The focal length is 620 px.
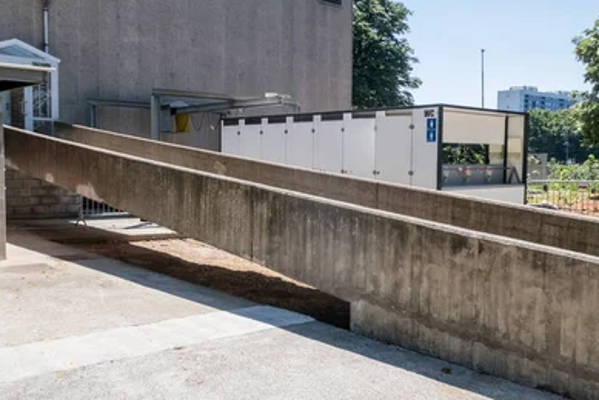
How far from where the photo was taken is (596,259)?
476 centimetres

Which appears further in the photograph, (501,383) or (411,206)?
(411,206)

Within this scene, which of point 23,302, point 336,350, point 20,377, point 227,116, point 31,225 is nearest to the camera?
point 20,377

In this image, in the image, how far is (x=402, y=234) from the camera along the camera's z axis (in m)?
6.10

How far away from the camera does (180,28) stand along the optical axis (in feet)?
66.3

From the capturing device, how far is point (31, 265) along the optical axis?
976cm

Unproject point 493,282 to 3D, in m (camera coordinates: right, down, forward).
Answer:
(1.68, 0.71, 5.32)

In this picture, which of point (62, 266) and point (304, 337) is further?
point (62, 266)

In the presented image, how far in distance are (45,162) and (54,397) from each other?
7661 millimetres

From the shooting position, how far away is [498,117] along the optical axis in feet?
49.5

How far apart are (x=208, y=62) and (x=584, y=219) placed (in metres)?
15.8

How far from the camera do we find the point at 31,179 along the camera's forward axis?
1612cm

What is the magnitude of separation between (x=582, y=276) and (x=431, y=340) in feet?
5.32

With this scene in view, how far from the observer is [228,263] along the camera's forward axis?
36.7ft

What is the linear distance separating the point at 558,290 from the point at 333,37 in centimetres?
2164

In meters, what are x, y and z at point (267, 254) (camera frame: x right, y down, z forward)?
(-0.39, 0.67, 7.57)

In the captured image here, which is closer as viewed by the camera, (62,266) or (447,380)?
(447,380)

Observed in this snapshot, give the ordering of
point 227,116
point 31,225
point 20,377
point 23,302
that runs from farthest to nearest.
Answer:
point 227,116
point 31,225
point 23,302
point 20,377

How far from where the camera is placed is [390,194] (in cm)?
1006

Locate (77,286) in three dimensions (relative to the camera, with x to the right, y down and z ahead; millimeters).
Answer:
(-2968, 1169, 8393)

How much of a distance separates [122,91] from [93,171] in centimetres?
899

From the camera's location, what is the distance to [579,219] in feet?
24.2

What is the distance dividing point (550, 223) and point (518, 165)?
8.53m
